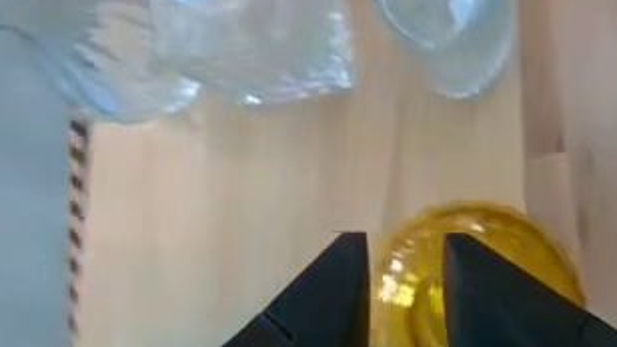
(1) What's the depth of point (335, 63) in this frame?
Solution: 25.9 cm.
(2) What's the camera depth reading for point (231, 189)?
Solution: 28.1 cm.
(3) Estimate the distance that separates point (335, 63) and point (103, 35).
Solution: 8.7 cm.
